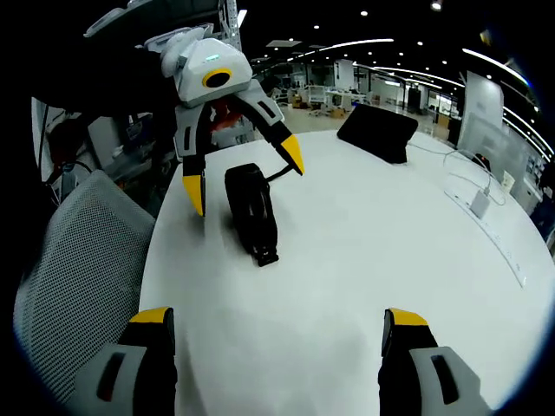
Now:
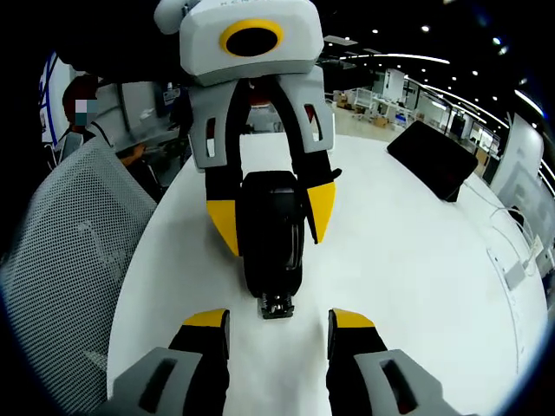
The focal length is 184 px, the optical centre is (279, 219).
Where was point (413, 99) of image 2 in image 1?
[365, 83]
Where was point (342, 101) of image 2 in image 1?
[296, 102]
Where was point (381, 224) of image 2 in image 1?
[336, 190]
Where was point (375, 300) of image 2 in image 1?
[342, 240]
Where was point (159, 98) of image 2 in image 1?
[123, 135]
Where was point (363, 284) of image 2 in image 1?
[329, 231]
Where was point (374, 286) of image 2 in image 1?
[338, 231]
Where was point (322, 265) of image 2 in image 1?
[295, 226]
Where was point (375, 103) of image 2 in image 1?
[328, 96]
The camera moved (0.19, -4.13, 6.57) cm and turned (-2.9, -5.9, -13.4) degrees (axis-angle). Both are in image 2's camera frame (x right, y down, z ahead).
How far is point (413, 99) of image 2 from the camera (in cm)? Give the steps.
Same point in image 1: (365, 83)
Lens distortion: too large to triangulate
Estimated depth ~ 326.4 cm
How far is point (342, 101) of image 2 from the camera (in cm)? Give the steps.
Same point in image 1: (296, 102)
Lens distortion: too large to triangulate
Estimated depth ~ 360.8 cm
